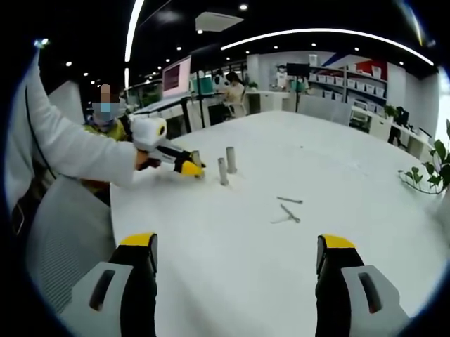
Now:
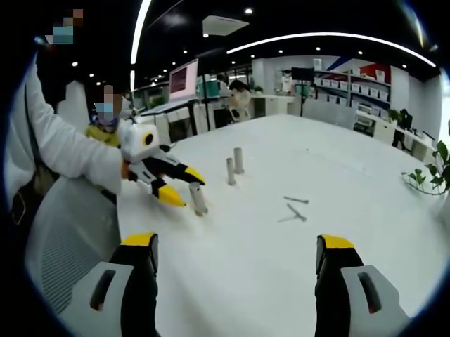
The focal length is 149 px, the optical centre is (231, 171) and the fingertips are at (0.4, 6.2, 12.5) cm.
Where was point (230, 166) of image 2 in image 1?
[223, 166]
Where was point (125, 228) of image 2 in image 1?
[119, 230]
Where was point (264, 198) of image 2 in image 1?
[257, 198]
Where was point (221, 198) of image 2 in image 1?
[214, 198]
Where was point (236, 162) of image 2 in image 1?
[228, 161]
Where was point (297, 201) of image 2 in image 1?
[290, 202]
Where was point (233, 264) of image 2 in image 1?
[228, 266]
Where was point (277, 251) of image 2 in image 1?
[270, 254]
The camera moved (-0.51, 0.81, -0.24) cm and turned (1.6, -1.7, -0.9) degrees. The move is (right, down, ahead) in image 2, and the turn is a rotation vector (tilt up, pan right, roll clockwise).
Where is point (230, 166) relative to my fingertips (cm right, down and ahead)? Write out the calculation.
Match in image 1: (223, 166)
Lens distortion: small
With the camera's turn undone = (223, 166) rotated by (-1.6, 1.7, 0.9) degrees = (227, 170)
Parallax in y = 170 - 166 = 4 px, too small to triangulate
Depth ~ 31.6 cm
Right of the camera ~ -0.2 cm
Down from the camera ~ -0.9 cm
From the fingertips = (right, down, depth) - fingertips = (-0.2, -0.9, 31.6) - (0.4, 6.2, 12.5) = (-0.6, -7.1, 19.1) cm
Is that point where the fingertips would close? no
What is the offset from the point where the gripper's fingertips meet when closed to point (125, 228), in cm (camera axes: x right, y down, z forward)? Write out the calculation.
Match in image 1: (119, 230)
Lens distortion: too large to triangulate
Depth ~ 22.9 cm
Right of the camera ~ -21.6 cm
Down from the camera ~ 11.7 cm
From the fingertips = (right, down, depth) - fingertips = (-21.6, 11.7, 22.9) - (0.4, 6.2, 12.5) = (-22.0, 5.5, 10.4) cm
Is that point where the fingertips would close? no
